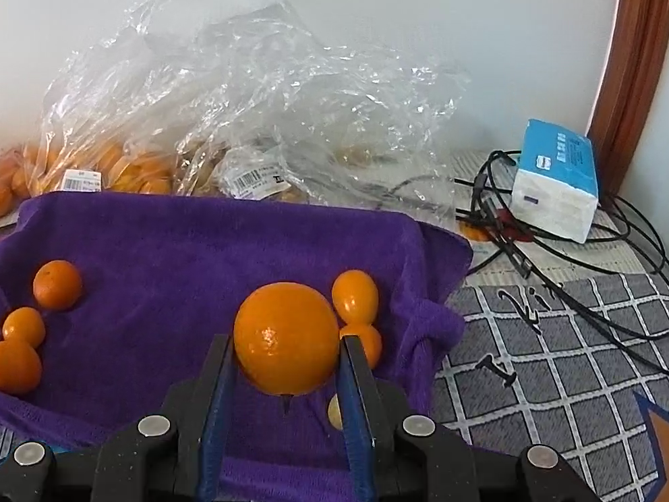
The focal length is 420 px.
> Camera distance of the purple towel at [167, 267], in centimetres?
Somewhere near 32.6 centimetres.
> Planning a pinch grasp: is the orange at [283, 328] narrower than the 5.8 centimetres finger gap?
Yes
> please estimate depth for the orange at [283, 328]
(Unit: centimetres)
10.8 centimetres.
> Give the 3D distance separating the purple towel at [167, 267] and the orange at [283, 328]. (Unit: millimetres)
Straight line: 237 millimetres.
